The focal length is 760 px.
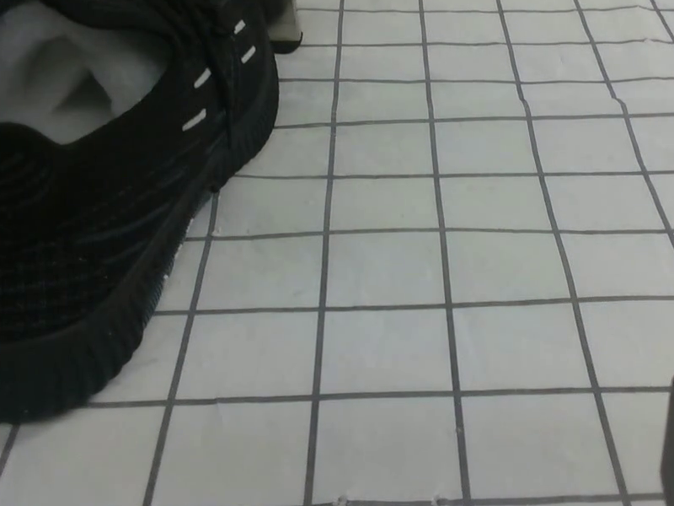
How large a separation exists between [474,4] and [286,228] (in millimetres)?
236

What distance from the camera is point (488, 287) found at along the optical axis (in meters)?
0.305

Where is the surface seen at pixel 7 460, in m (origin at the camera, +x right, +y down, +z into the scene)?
(-0.108, 0.068, 0.264)

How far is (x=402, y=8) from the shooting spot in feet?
1.587

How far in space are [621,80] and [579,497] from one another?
0.848 ft

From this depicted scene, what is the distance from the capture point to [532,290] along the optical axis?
303 mm

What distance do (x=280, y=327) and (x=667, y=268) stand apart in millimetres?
160

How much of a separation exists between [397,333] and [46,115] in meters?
0.161

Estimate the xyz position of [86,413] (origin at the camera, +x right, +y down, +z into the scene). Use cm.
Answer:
(-8.6, 5.5, 27.4)

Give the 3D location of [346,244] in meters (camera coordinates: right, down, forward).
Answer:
(0.004, -0.003, 0.328)

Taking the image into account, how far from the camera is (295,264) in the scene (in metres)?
0.321

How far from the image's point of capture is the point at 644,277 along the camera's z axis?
305 millimetres

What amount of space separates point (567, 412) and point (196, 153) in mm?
168

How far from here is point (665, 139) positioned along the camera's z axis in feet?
1.215

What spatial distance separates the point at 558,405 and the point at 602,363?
2.7 centimetres

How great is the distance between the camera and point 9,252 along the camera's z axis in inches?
9.42

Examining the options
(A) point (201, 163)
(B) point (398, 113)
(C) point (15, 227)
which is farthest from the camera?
(B) point (398, 113)

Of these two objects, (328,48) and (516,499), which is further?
(328,48)

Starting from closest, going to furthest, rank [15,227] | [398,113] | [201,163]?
[15,227] < [201,163] < [398,113]

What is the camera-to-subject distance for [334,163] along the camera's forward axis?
14.58 inches

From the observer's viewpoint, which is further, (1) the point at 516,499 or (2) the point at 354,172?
(2) the point at 354,172

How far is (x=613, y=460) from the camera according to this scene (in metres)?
0.247
